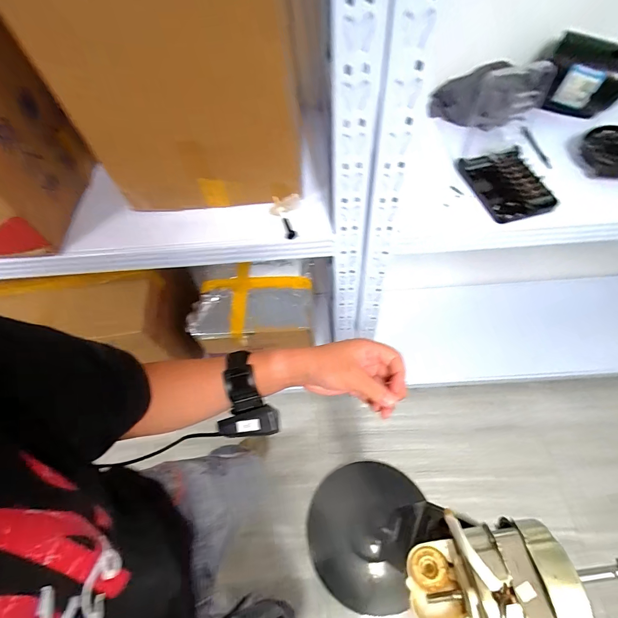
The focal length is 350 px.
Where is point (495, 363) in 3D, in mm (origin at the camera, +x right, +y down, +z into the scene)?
(701, 203, 1311)

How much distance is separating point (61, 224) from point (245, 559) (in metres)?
1.096

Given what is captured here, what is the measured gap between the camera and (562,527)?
110.1cm

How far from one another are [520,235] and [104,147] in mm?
707

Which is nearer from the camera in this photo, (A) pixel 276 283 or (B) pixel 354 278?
(B) pixel 354 278

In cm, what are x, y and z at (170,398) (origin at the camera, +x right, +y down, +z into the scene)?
(-15.8, 10.2, 39.9)

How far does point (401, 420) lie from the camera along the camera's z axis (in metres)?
1.340

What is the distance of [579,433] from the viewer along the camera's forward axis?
1.265 meters

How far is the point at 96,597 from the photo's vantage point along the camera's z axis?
0.262 metres

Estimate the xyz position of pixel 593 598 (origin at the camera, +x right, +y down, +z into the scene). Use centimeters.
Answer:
(84.6, 86.0, 103.9)

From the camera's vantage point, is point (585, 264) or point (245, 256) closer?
point (245, 256)

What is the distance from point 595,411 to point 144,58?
1697 mm

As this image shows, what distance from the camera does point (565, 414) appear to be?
51.09 inches

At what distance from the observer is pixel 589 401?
4.371 feet

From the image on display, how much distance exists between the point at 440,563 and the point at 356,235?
0.457m

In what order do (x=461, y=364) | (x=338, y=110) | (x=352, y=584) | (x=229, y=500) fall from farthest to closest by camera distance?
(x=461, y=364)
(x=352, y=584)
(x=229, y=500)
(x=338, y=110)

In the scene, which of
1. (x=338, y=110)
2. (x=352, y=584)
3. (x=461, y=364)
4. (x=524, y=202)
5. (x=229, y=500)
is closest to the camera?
(x=338, y=110)

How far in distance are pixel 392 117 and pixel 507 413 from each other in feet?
4.166

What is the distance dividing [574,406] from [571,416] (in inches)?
1.89

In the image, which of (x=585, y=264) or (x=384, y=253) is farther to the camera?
(x=585, y=264)

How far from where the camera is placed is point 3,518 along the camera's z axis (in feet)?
0.659

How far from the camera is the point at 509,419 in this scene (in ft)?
4.277

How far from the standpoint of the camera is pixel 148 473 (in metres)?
0.599
